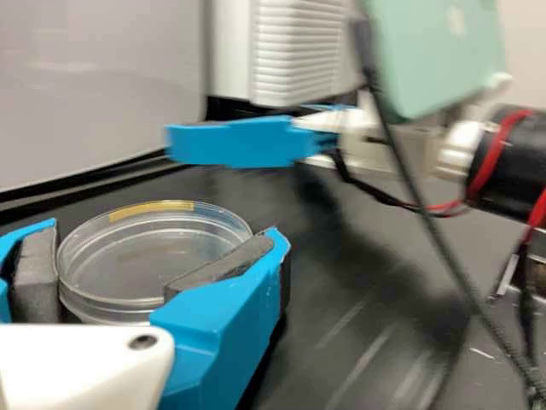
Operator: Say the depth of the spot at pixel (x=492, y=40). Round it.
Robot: about 21 cm
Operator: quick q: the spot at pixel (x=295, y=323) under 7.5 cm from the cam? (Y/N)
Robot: N
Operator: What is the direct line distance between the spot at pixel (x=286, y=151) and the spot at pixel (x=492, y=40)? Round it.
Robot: about 13 cm
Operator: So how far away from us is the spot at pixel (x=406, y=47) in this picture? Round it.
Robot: about 15 cm
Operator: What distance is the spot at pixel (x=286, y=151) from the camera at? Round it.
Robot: about 26 cm
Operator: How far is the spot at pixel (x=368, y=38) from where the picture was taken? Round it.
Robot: about 13 cm
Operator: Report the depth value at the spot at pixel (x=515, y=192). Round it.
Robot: about 17 cm
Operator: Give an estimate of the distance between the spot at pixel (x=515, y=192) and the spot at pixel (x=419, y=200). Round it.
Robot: about 6 cm
